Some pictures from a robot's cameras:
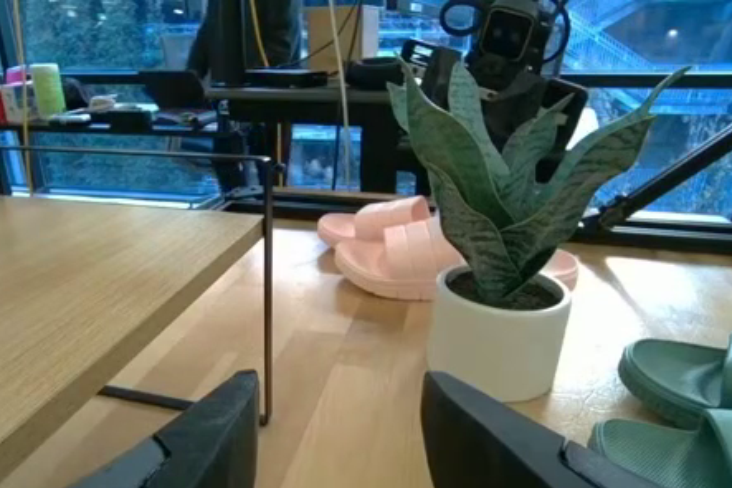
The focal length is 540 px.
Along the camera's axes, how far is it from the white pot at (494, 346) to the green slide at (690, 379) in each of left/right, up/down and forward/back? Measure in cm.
13.1 right, then 2.2 down, then 1.6 back

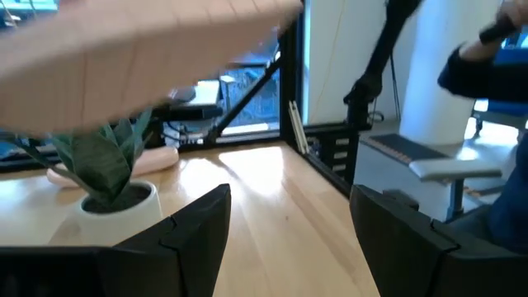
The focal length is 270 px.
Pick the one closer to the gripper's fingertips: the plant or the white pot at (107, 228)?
plant

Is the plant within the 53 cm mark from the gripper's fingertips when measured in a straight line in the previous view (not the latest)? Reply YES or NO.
YES.

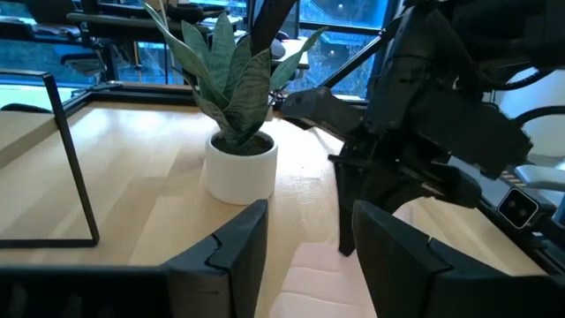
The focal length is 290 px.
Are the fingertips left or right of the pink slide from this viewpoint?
left

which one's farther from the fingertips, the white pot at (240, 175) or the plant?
white pot

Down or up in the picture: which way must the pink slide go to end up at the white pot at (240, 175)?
up

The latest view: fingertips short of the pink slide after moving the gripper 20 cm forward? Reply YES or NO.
NO.

